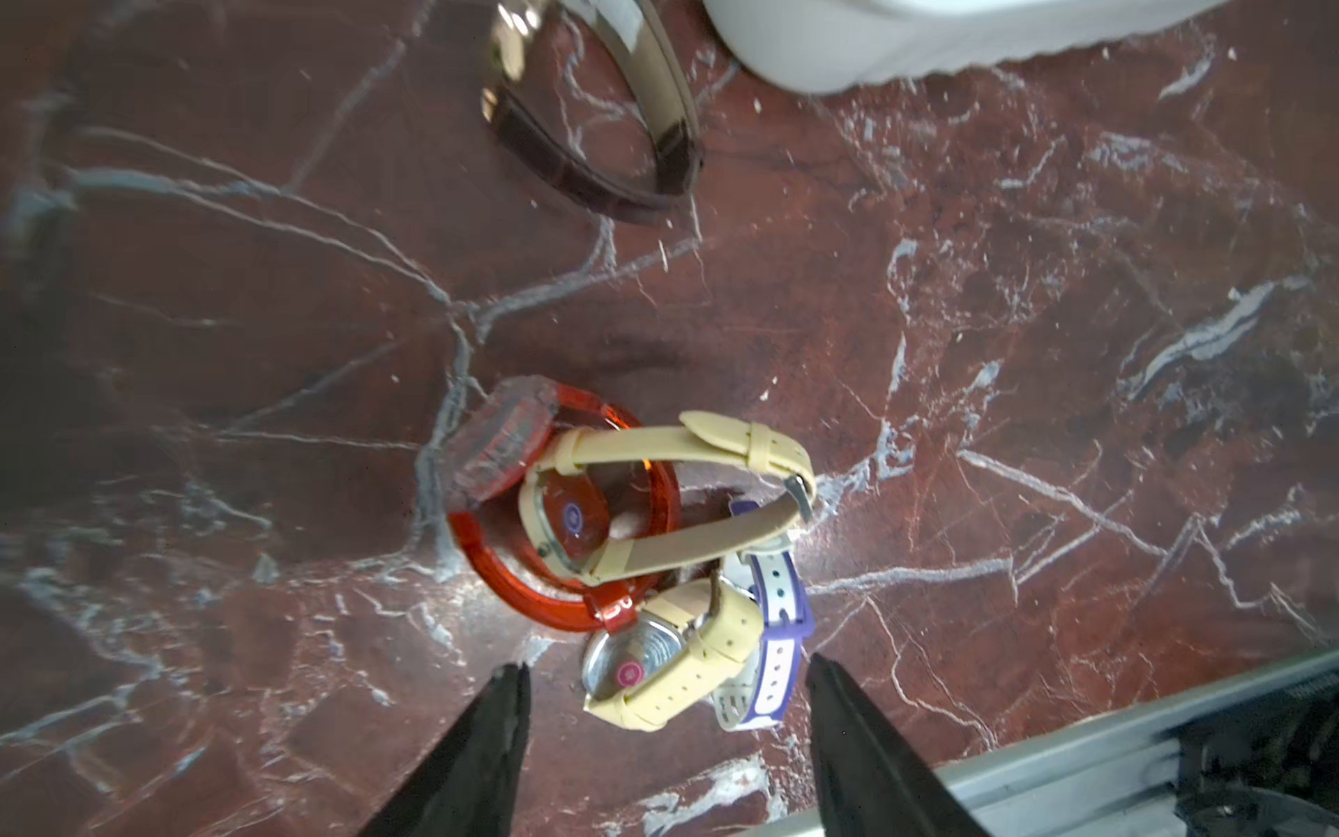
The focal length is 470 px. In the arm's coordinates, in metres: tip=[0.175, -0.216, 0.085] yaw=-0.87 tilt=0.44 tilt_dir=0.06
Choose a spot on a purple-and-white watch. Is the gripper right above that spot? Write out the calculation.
Purple-and-white watch: pixel (750, 702)
Where the gripper would land: (623, 573)
Offset right in the image ~ 0.037 m
Offset up in the image ~ -0.039 m
Image right, in the arm's axes = (cos(yaw), sin(yaw)) = (cos(-0.87), sin(-0.87)) = (0.645, -0.764)
Image up, in the arm's axes = (-sin(yaw), cos(yaw)) = (0.764, 0.645)
Move = offset right * image right + offset up * image up = 0.037 * (0.645, -0.764) + (-0.039) * (0.764, 0.645) = (-0.006, -0.053) m
New position = tip + move = (0.175, -0.216) + (-0.006, -0.053) = (0.169, -0.269) m
Length of the move = sqrt((-0.006)**2 + (-0.053)**2) = 0.053 m
Lined up (within 0.02 m)? 0.053 >= 0.02, so no
